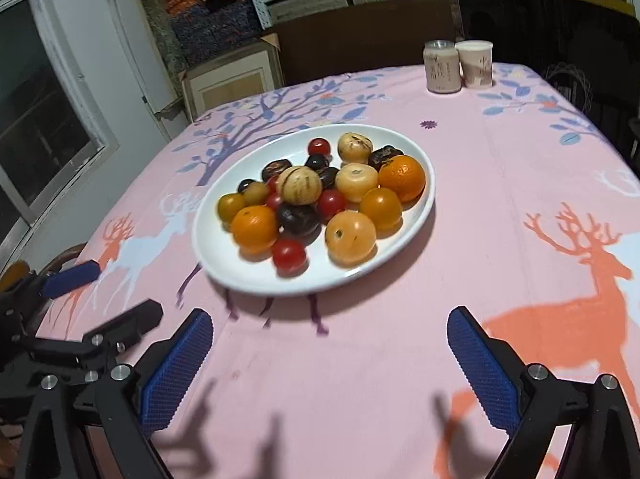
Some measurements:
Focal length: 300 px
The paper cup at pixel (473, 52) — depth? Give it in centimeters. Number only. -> 40.0
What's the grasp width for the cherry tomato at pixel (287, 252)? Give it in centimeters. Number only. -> 2.8
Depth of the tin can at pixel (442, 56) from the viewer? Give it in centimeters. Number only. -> 41.5
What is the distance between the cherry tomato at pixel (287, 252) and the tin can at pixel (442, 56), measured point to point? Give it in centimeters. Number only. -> 42.4
